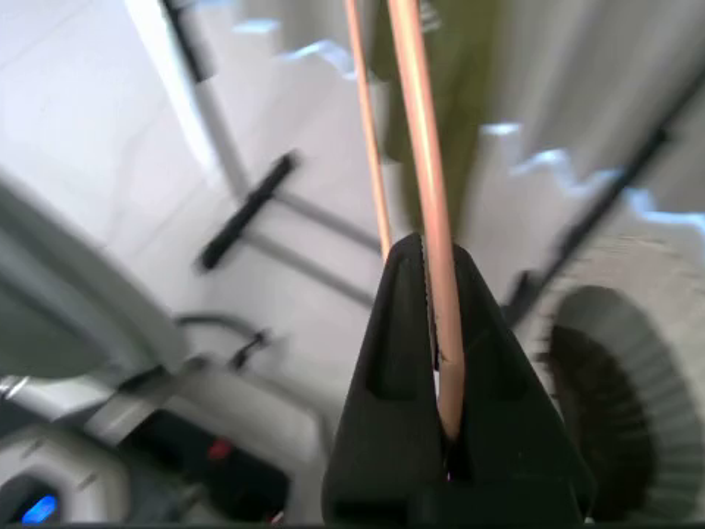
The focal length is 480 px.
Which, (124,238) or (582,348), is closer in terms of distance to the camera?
(582,348)

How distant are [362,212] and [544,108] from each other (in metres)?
0.539

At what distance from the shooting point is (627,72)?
1.001 metres

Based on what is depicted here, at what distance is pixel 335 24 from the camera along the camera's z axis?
1.362m

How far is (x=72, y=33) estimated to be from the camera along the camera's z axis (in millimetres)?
1566

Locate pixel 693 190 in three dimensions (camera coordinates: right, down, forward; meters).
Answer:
(0.896, -0.195, 1.176)

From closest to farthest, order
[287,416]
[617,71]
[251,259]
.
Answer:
[287,416], [617,71], [251,259]

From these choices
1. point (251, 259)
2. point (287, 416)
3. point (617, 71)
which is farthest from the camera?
point (251, 259)

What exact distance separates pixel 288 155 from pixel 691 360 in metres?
1.068

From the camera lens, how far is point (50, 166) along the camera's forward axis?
1359mm

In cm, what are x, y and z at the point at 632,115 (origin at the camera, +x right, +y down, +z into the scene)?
(67.3, -35.9, 109.0)

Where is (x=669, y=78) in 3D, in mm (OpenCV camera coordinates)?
(684, -402, 971)

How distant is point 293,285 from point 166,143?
0.584 meters

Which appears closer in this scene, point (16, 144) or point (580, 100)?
point (580, 100)

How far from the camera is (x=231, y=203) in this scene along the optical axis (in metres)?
1.312

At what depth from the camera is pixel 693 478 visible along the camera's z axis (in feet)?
2.346

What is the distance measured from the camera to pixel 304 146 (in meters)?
1.387

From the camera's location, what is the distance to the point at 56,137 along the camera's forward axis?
1.402 m

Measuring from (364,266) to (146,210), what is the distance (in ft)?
1.984

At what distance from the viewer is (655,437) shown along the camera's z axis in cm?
85.2

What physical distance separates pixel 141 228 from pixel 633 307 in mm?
1171

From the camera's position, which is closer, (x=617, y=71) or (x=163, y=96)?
(x=617, y=71)

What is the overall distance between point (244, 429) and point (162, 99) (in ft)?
3.537
